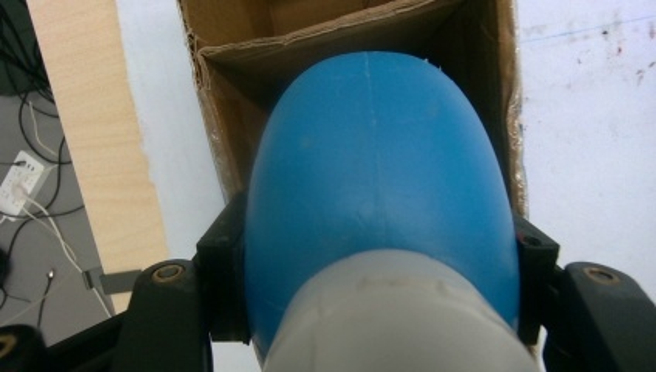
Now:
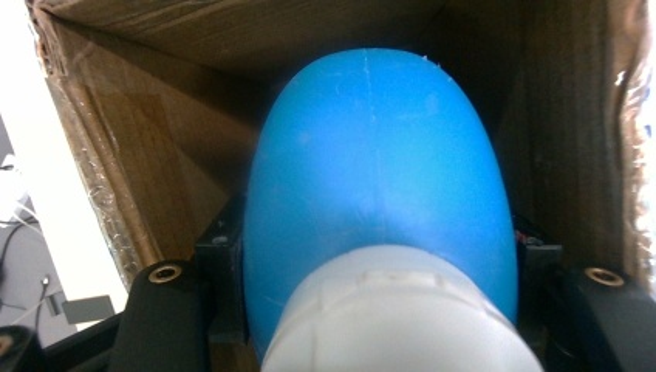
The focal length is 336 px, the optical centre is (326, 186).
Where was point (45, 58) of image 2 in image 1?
[197, 80]
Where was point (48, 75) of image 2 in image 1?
[198, 89]
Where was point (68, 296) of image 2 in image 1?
[105, 270]
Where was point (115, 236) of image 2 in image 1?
[223, 183]
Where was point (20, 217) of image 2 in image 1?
[29, 211]
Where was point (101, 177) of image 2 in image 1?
[220, 147]
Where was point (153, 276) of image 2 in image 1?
on the gripper
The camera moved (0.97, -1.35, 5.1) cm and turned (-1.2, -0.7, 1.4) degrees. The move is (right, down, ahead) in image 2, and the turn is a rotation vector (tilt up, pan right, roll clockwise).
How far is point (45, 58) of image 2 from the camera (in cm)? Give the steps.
In image 1: (197, 80)
Lens distortion: small
Corrected for the turn = (197, 80) rotated by (1.2, 0.7, -1.4) degrees = (198, 76)
Disparity in x = 198 - 45 = 153 px
Pixels from centre = 198 - 326 = -128 px
Depth = (focal length * move right - pixels from centre * move ahead) / disparity = (336 * 0.97 - (-128) * 5.1) / 153 = (325.92 - (-652.8)) / 153 = 978.72 / 153 = 6.4 cm
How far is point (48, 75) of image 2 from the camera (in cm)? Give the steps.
In image 1: (198, 89)
Lens distortion: small
Corrected for the turn = (198, 89) rotated by (1.2, 0.7, -1.4) degrees = (199, 85)
Disparity in x = 199 - 48 = 151 px
Pixels from centre = 199 - 326 = -127 px
Depth = (focal length * move right - pixels from centre * move ahead) / disparity = (336 * 0.97 - (-127) * 5.1) / 151 = (325.92 - (-647.7)) / 151 = 973.62 / 151 = 6.4 cm
